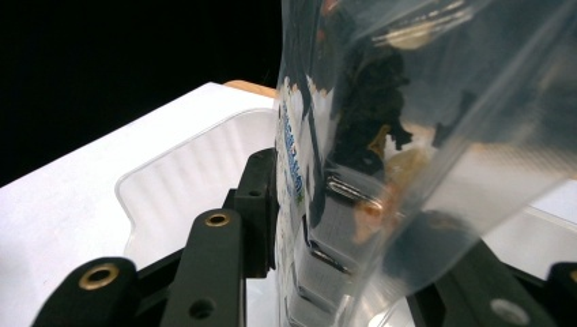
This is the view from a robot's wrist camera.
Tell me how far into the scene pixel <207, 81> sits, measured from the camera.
133.9 centimeters.
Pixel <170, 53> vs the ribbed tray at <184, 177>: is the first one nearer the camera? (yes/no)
No.
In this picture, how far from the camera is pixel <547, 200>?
24.1 centimeters.
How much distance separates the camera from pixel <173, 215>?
22.7 centimeters.
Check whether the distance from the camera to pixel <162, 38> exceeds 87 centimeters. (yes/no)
Yes.
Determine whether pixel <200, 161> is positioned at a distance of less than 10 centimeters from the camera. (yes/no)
No.
